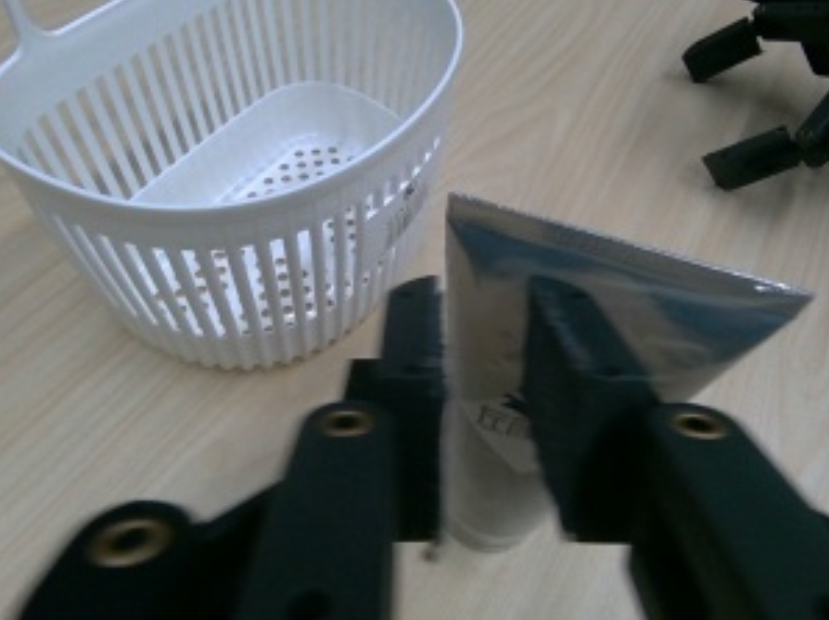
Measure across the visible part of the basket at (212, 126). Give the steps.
Real size ≈ 12.8 cm
Opposite edges: (1, 161), (438, 161)
Size in the image = 438 − 1 = 437 px
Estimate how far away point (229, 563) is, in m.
0.064
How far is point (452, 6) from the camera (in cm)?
21.5
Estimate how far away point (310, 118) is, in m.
0.306
